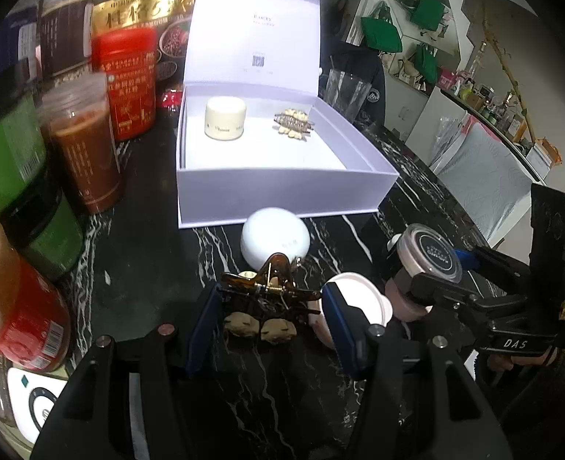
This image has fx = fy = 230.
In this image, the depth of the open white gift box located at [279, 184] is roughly 17.8 centimeters.
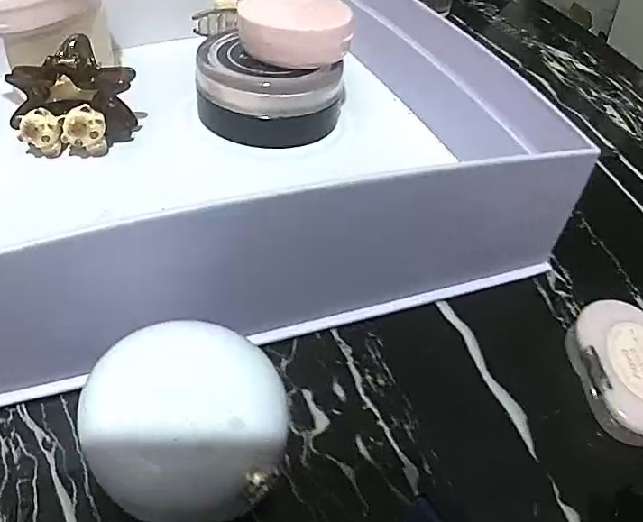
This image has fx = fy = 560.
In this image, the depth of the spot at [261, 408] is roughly 11.8 centimeters.
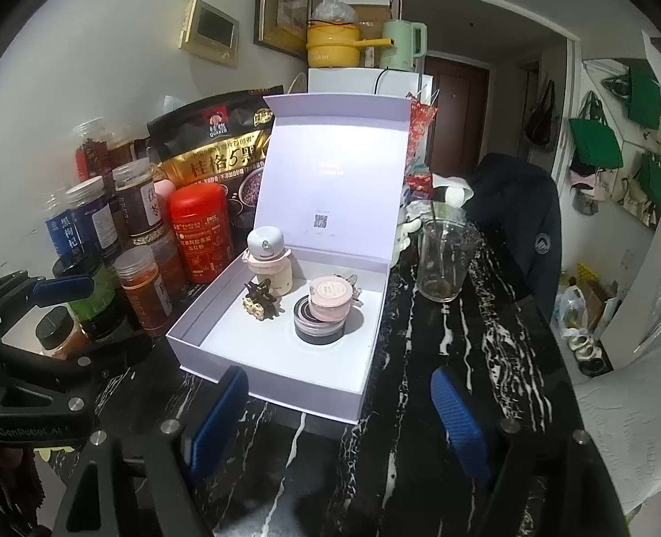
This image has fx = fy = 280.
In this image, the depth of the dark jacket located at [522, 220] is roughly 56.3 centimeters.
